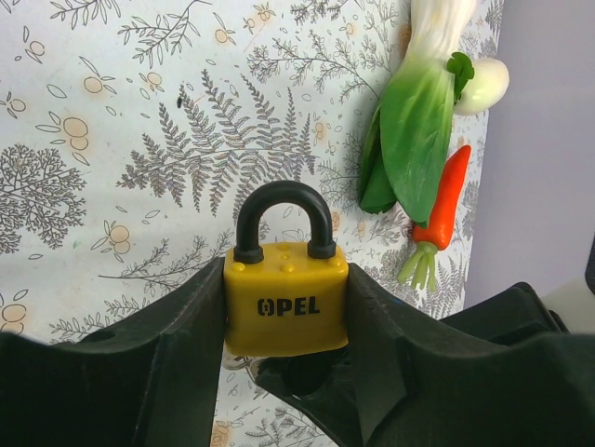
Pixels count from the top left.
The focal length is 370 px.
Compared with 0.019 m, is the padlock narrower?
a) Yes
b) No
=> b)
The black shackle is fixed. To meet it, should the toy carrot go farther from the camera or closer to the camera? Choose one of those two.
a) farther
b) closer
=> b)
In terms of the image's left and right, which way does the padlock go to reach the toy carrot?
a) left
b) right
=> b)
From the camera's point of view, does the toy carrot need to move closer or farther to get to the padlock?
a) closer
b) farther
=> a)
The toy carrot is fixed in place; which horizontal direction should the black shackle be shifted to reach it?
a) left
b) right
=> b)
